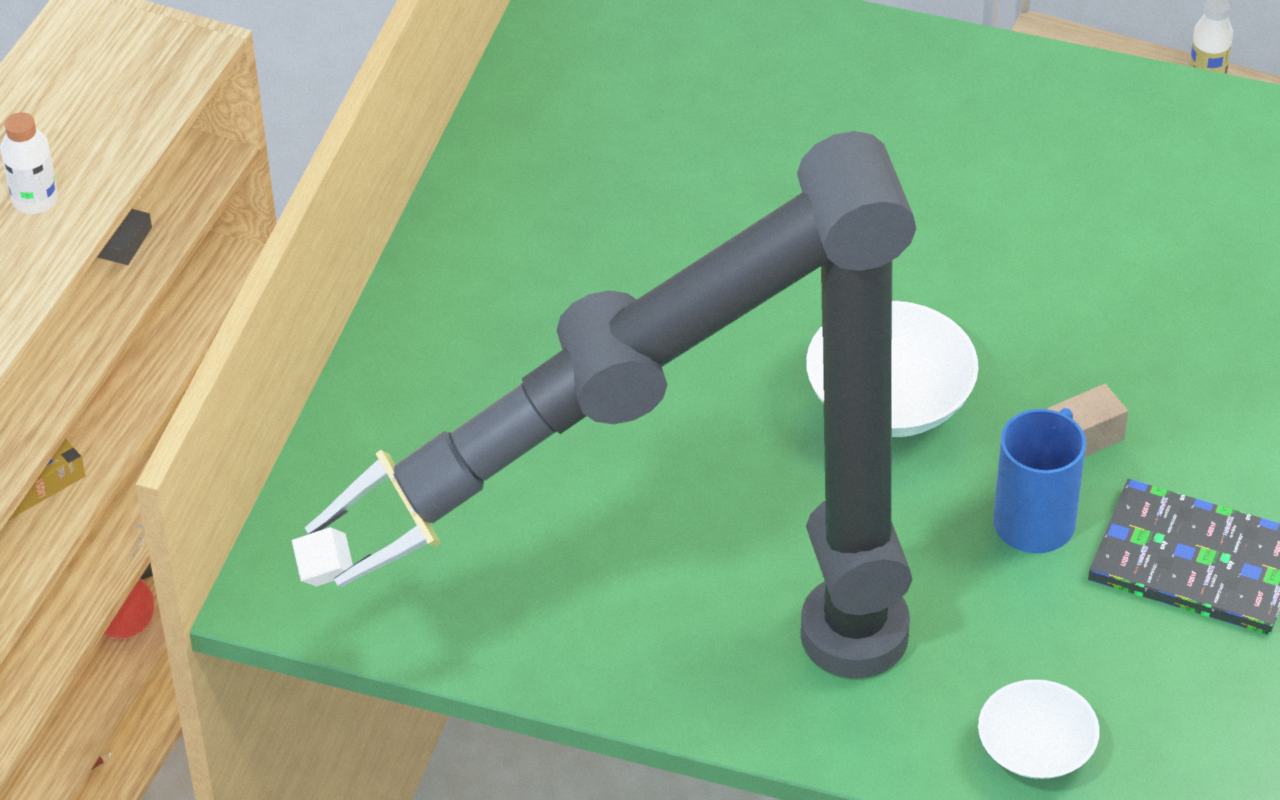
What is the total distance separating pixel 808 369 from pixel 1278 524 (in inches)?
18.07

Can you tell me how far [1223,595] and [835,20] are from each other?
852 mm

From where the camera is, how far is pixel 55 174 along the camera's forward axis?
141.74 inches

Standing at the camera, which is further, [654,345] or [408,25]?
[408,25]

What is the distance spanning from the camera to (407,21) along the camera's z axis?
3.39 metres

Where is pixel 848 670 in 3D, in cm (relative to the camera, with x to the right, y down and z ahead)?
(18.5, 24.1, 310.6)

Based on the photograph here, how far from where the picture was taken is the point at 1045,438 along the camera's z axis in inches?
126.01

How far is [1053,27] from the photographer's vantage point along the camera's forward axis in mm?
4516

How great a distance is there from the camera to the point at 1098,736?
119.61 inches

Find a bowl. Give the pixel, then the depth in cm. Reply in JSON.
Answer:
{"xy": [1038, 729], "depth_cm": 307.3}

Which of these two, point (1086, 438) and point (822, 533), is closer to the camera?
point (822, 533)

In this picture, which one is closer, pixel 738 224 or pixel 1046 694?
pixel 1046 694

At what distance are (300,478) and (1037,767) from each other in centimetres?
74.8

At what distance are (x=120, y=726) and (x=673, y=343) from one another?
5.063ft

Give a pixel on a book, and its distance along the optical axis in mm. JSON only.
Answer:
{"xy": [1192, 556], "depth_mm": 3187}

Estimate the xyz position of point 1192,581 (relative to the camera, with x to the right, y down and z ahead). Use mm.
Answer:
(501, 165, 3167)

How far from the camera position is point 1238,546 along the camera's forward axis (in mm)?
3194

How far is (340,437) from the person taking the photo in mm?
3316

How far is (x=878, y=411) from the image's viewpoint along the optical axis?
9.449 feet
